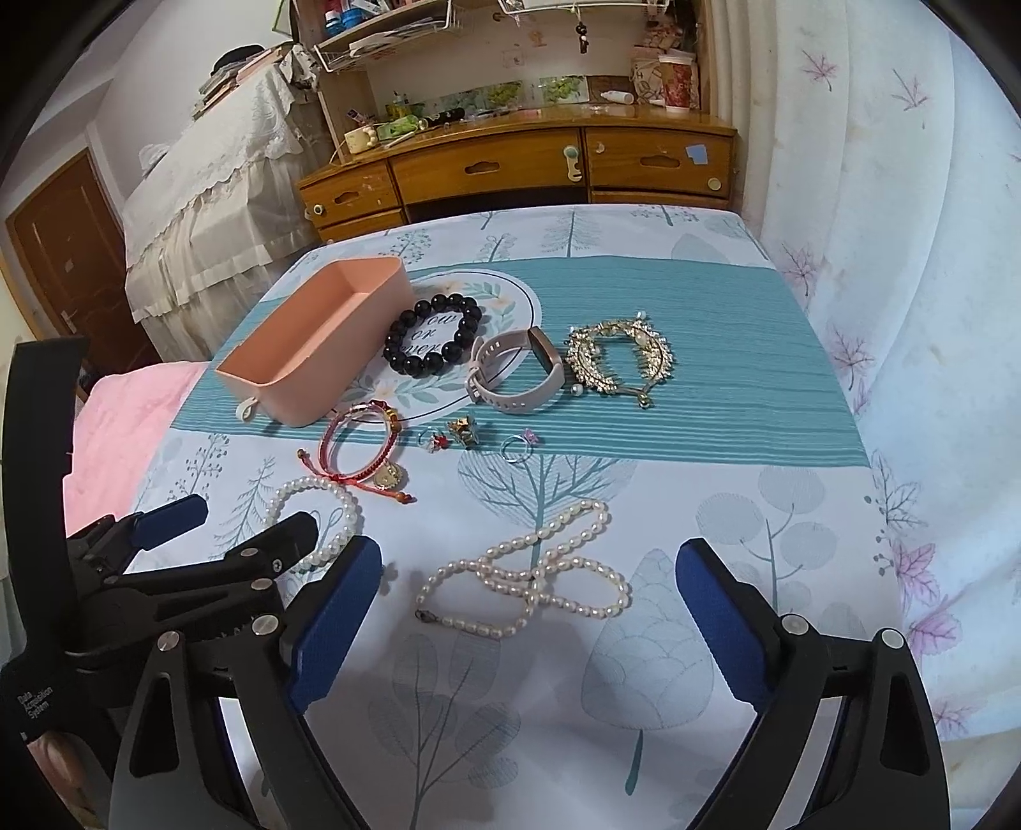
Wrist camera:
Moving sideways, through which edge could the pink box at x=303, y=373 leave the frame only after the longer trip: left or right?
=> right
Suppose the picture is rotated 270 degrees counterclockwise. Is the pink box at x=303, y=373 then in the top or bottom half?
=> top
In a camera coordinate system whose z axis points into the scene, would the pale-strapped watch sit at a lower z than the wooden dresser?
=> yes
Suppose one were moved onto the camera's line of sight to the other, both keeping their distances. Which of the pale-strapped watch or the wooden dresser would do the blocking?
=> the pale-strapped watch
